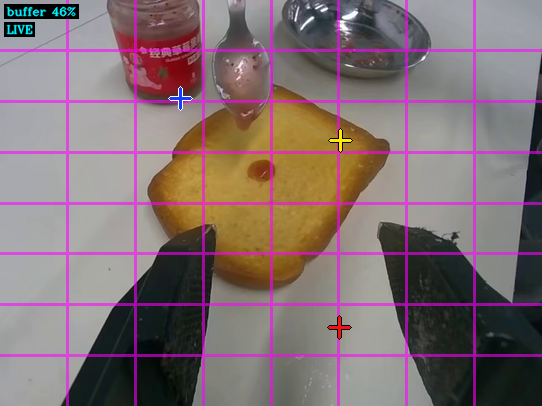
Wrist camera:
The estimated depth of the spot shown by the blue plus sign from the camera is 9.7 in.
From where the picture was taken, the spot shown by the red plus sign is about 6.6 in away.
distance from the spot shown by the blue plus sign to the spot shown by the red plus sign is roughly 7.5 in
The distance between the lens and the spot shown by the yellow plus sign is 8.6 in.
